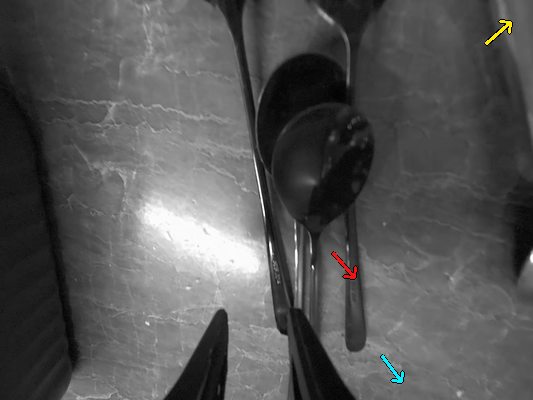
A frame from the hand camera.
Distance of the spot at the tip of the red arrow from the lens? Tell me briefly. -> Somewhere near 12.5 centimetres.
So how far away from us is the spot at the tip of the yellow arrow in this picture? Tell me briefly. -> 8.2 centimetres.
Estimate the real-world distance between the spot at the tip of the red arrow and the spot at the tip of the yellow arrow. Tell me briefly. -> Just about 11.3 centimetres.
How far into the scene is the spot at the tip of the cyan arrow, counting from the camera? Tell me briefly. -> Depth: 14.9 centimetres.
